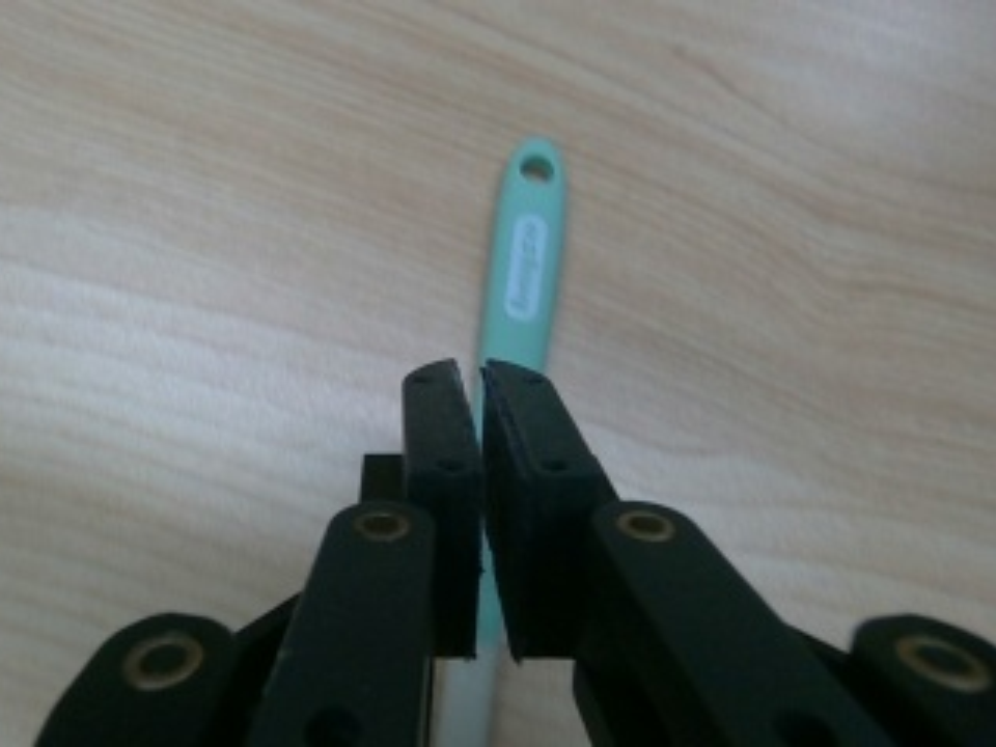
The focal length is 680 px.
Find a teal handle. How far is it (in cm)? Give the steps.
Position in the image: (530, 203)
Edges: (492, 247), (563, 257)
Size in the image = sqrt((563 - 492)**2 + (257 - 247)**2) = 72 px
Actual size ~ 1.6 cm
Depth = focal length * actual size / size in the image = 680 * 1.6 / 72 = 15.1 cm
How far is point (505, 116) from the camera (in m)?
0.161
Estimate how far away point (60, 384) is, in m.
0.140
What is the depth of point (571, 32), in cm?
16.7
